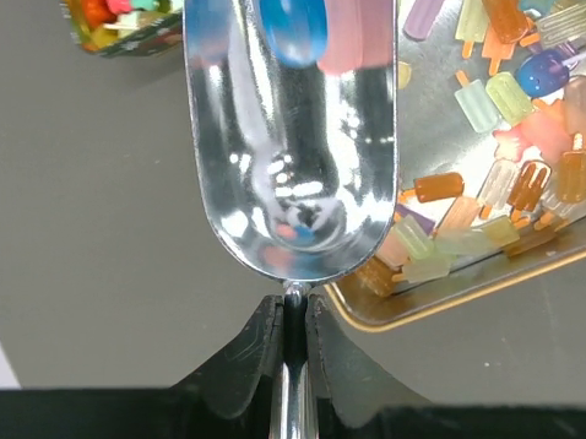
<question>At what distance from the camera does the surface at (418, 330) appear? Measure in centimetres. Just the number.</question>
<answer>31.8</answer>
<question>distance from camera to the surface at (434, 113)? Measure in centimetres. Just the number.</question>
<answer>27.2</answer>
<question>Along the viewing direction, how far away is the surface at (68, 114)? Measure in centimetres. Just the number.</question>
<answer>37.9</answer>
<question>Work out which of the surface at (524, 345) and the surface at (107, 305) is closer to the camera.</question>
<answer>surface at (524, 345)</answer>
<question>Need the closer of the surface at (515, 272) and the surface at (218, 277) to the camera.</question>
<answer>surface at (515, 272)</answer>
<question>How distant is the surface at (434, 113) from the surface at (107, 305)? Measure in centimetres. Just the number.</question>
<answer>31.7</answer>
